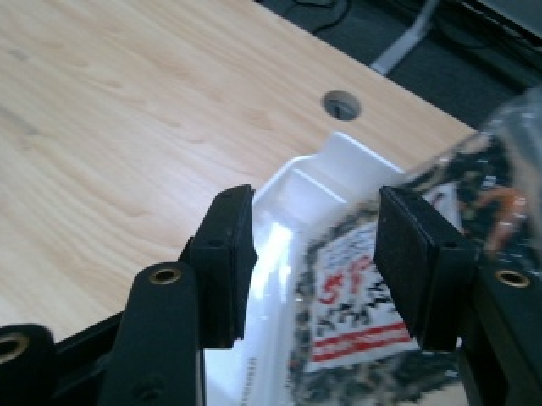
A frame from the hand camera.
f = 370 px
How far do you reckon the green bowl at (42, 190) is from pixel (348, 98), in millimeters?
not in the image
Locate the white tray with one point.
(324, 170)
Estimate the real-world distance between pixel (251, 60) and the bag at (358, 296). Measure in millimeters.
338
